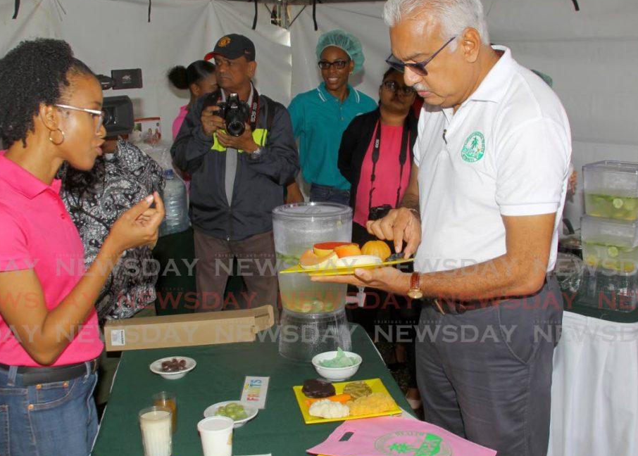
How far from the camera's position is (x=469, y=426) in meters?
1.96

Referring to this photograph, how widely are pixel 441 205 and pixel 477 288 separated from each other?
29 centimetres

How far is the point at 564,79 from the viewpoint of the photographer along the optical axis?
393cm

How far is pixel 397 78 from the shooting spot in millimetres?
3589

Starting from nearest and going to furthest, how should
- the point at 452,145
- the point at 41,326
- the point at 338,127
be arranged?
the point at 41,326, the point at 452,145, the point at 338,127

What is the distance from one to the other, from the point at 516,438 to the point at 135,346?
56.1 inches

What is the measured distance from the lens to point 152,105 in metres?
4.59

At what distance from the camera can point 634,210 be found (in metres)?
2.85

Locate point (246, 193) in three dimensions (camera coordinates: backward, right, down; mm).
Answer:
(-3598, -418, -200)

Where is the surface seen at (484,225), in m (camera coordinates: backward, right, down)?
(-1.81, 0.48, -0.01)

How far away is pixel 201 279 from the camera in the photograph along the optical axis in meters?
3.79

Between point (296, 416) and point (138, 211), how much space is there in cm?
75

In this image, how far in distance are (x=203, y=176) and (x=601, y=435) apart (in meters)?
2.42

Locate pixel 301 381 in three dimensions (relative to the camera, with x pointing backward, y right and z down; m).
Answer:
(-2.09, -0.06, 0.52)

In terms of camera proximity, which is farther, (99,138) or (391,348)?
(391,348)

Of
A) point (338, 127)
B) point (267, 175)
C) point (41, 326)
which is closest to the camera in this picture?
point (41, 326)

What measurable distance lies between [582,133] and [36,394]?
348cm

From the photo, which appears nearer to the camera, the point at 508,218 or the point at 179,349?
the point at 508,218

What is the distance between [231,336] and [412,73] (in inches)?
49.4

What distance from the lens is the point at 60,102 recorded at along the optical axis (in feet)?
5.34

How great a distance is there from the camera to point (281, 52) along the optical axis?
209 inches

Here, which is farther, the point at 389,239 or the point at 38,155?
the point at 389,239

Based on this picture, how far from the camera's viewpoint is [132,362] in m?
2.29
